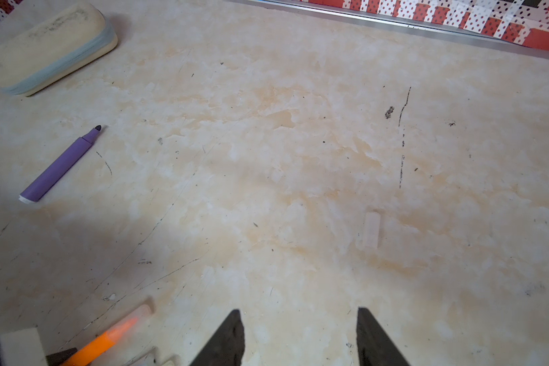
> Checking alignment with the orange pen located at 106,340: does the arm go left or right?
Left
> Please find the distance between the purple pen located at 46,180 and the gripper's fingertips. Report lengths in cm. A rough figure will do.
38 cm
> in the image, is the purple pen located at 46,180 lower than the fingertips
No
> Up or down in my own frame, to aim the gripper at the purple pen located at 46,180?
Down
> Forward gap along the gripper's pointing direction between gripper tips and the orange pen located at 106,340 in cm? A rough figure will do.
8 cm
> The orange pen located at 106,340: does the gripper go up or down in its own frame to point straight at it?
Down
